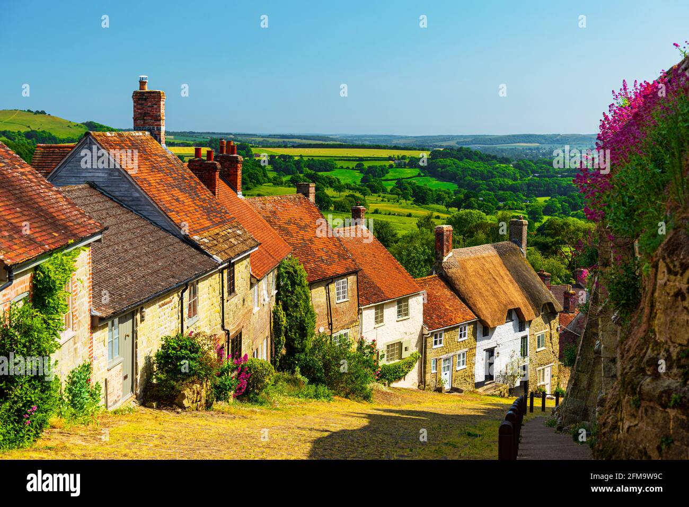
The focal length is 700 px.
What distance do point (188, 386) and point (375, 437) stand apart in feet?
14.7

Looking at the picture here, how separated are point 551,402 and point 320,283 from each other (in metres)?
13.7

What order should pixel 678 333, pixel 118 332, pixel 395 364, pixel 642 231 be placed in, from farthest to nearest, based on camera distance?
pixel 395 364, pixel 118 332, pixel 642 231, pixel 678 333

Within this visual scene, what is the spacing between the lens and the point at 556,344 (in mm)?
47656

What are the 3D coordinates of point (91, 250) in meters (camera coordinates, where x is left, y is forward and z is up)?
(5.12, 14.20, 0.07)

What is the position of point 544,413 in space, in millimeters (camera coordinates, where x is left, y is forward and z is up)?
(-6749, 23688, -5390)

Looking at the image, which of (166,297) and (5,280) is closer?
(5,280)

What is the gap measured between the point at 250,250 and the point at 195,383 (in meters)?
6.05

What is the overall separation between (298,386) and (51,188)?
43.0ft

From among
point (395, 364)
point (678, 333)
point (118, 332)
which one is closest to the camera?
point (678, 333)

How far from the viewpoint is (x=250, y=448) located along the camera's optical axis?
12.1 metres

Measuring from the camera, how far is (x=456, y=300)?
3981 centimetres

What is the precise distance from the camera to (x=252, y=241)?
22188mm

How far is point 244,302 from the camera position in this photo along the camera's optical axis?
22.0 metres

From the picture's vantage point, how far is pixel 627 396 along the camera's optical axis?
7.96 metres

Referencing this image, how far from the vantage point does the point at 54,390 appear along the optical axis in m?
11.3

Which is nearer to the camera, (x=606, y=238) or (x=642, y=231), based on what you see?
(x=642, y=231)

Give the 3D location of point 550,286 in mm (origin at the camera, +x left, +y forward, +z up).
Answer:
(-18573, 63344, -2940)

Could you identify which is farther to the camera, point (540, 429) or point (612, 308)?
point (540, 429)

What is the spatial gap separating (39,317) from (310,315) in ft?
54.0

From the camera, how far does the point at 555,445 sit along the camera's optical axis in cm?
1210

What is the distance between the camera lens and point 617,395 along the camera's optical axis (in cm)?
885

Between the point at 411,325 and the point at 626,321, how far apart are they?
86.8 ft
